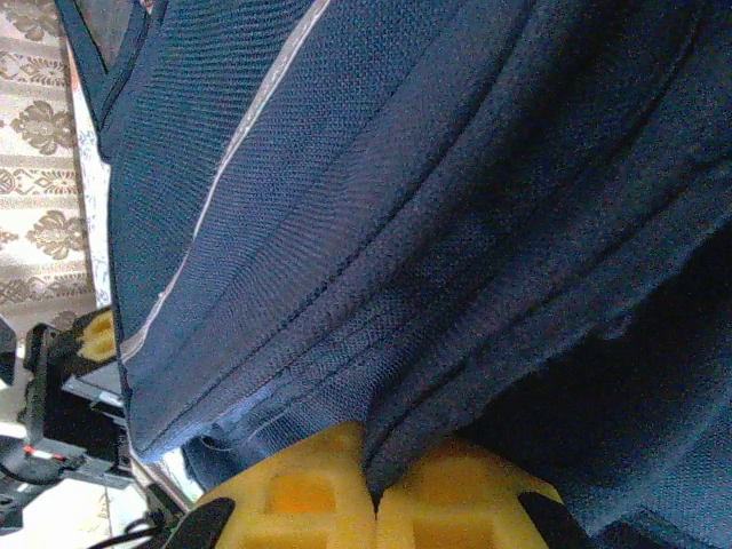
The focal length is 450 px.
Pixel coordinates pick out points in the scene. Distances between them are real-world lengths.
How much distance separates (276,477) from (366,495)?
15 millimetres

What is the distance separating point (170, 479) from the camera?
47.5 centimetres

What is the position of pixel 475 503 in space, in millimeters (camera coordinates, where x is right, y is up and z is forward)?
(14, -31, 60)

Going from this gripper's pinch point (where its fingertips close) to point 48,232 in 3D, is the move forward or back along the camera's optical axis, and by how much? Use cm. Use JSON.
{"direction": "forward", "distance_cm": 50.7}

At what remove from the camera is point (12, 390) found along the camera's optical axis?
0.25m

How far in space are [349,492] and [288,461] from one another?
0.044 feet

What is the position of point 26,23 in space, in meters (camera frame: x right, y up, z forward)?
(-0.432, 0.316, 0.558)

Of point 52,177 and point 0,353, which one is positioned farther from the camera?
point 52,177

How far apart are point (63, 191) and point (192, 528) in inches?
27.39

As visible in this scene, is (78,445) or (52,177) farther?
(52,177)

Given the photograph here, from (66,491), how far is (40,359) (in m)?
0.54

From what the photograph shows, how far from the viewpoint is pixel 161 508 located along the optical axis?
0.49m

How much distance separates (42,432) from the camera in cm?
21.6

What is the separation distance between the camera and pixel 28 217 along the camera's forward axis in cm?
58.2

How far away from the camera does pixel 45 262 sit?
0.60m

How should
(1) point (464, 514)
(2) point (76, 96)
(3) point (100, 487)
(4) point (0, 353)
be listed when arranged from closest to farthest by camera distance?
(1) point (464, 514) → (4) point (0, 353) → (2) point (76, 96) → (3) point (100, 487)

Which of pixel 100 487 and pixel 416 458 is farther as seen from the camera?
pixel 100 487

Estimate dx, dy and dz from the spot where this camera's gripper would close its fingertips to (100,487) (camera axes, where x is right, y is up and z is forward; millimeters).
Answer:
(-414, -292, 583)

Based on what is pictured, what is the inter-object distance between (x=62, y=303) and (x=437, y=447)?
704 millimetres

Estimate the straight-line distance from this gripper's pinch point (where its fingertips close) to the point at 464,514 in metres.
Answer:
0.04

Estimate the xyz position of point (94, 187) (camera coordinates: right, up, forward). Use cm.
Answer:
(-32.9, 10.4, 52.9)

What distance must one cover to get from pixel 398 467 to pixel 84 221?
2.301ft

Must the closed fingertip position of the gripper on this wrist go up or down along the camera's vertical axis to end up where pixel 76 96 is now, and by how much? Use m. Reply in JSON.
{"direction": "up", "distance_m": 0.249}

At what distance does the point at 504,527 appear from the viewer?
2.22 inches

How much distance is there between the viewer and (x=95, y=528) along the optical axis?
67.9 cm

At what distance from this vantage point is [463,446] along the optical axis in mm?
76

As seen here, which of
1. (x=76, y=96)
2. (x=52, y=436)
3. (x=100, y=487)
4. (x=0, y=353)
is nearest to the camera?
(x=52, y=436)
